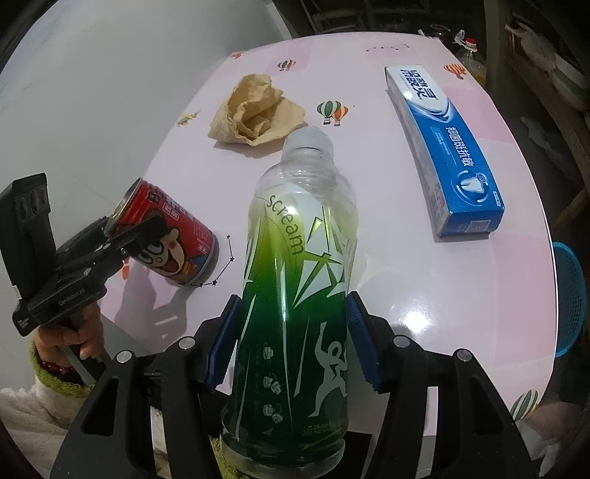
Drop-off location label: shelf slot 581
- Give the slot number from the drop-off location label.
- Slot 581
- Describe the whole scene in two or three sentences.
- A clear bottle with a green label reading "scream" is held between the dark jaws of a gripper above a pale pink and white table decorated with small hot air balloons. A crumpled piece of brown paper and a blue and white box lie on the table. On the left, a hand holds another black gripper that is grasping a red can with a cartoon face.
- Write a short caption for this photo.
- Two grippers holding a bottle and a can
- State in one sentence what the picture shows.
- The picture shows a gripper holding a green-labelled bottle over a table while a second, hand-held gripper grasps a red can beside a blue and white box and crumpled brown paper.
- Judging from the image, how far is the green bottle at (298, 294) from the point at (327, 270)? Reply in plain English.
- ~1.9 cm
- between the point at (195, 77) and the point at (358, 281) which is further from camera
Reply in plain English.
- Looks like the point at (195, 77).
- Is the point at (145, 363) in front of the green bottle at (298, 294), as seen from the camera? Write 1 for yes and 0 for no.
- 1
- If I'm looking through this camera, how far away is the point at (327, 270)? Reply in plain English.
- About 10.8 cm.
